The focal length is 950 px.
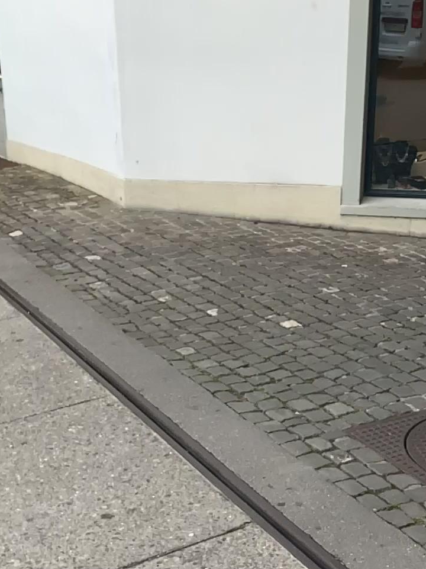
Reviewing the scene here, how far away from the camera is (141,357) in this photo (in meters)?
4.14

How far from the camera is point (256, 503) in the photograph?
2.98m

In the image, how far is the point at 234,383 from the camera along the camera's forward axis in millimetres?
3881

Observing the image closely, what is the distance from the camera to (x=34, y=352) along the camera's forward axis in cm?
421

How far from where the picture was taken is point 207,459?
3264 mm

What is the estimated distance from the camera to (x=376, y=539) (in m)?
2.77

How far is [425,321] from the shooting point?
4.67m
